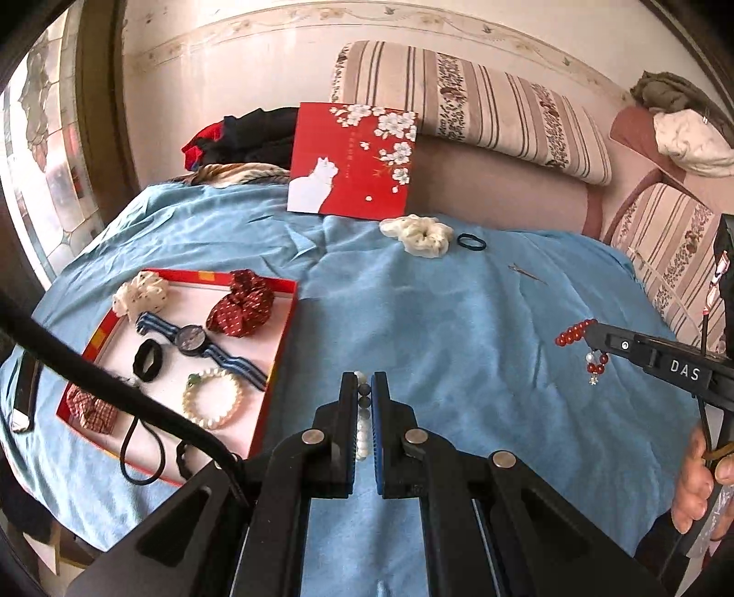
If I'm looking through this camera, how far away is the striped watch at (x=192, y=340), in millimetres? 274 millimetres
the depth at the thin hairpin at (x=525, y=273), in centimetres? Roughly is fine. 46 centimetres
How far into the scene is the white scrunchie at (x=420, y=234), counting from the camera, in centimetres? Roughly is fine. 46 centimetres
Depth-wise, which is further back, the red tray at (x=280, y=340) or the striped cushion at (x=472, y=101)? The striped cushion
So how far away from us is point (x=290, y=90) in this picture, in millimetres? 656 millimetres
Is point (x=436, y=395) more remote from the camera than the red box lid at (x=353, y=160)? No
